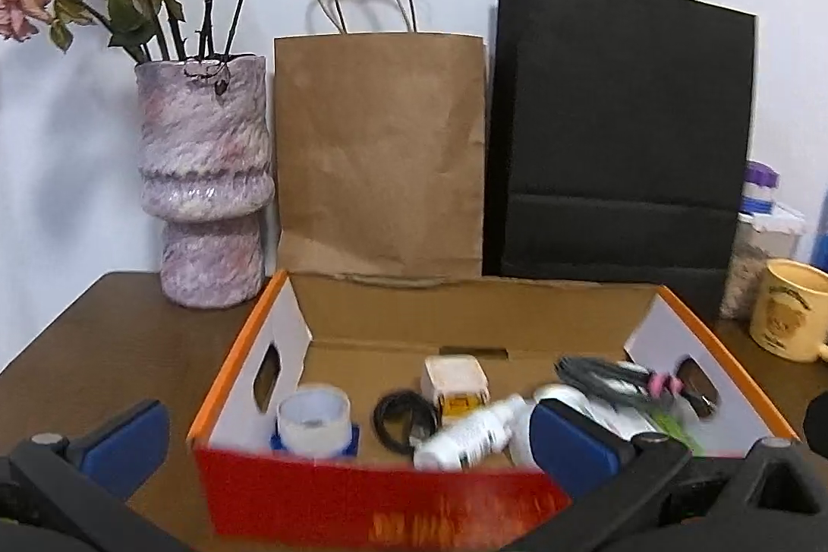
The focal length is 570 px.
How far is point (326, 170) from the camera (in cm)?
55.3
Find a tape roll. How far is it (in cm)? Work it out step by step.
Location: (315, 417)
Opposite edges: (275, 421), (351, 421)
Size in the image = 351 - 275 = 76 px
Real size ~ 4.5 cm
Distance from the camera = focal length * real size / size in the image = 570 * 4.5 / 76 = 33.8 cm
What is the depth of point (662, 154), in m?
0.468
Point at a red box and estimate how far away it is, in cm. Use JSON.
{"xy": [376, 506], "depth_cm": 25.8}
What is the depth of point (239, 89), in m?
0.485
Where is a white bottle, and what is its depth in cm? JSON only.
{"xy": [473, 429], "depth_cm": 33.6}
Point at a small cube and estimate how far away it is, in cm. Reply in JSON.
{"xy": [454, 383], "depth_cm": 37.8}
